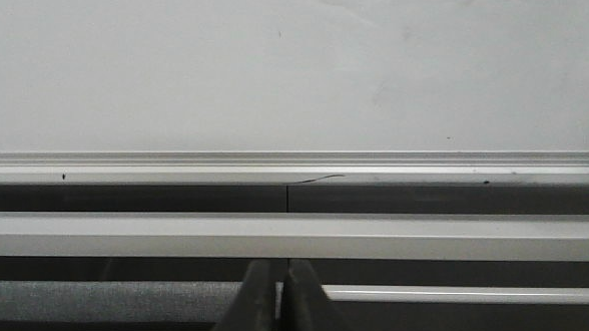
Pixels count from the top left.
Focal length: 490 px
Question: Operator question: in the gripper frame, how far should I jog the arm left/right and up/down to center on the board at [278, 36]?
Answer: 2 millimetres right, 44 millimetres up.

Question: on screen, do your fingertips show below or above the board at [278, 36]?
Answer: Below.

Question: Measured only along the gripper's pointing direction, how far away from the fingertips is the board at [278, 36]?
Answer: Approx. 132 millimetres.

